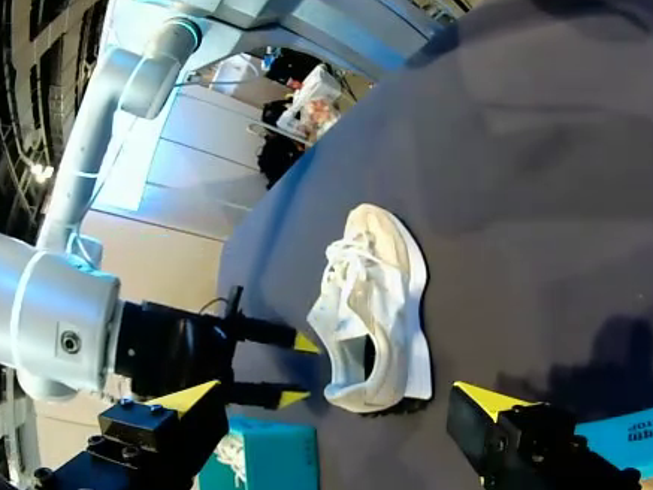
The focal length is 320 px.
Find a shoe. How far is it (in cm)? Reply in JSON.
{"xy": [365, 312], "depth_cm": 33.8}
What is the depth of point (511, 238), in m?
0.310
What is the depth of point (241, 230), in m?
1.066
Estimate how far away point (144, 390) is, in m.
0.196
